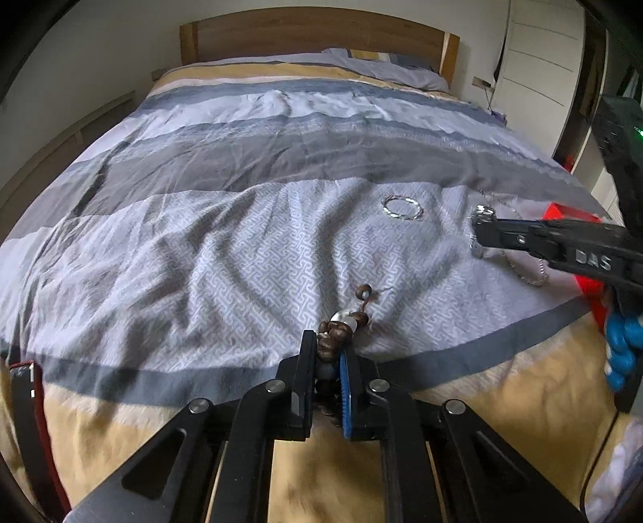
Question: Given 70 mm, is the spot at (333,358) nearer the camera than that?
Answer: no

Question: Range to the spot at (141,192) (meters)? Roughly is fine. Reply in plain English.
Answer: The distance from the camera to the spot at (141,192) is 0.22 m.

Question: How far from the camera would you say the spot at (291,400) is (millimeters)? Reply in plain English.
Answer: Along the camera's viewing axis, the spot at (291,400) is 74 mm out.

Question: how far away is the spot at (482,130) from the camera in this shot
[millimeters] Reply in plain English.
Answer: The spot at (482,130) appears at a camera distance of 549 mm.

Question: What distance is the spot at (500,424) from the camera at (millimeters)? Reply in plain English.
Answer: Measured from the camera, the spot at (500,424) is 102 mm away.

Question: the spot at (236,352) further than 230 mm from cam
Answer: no

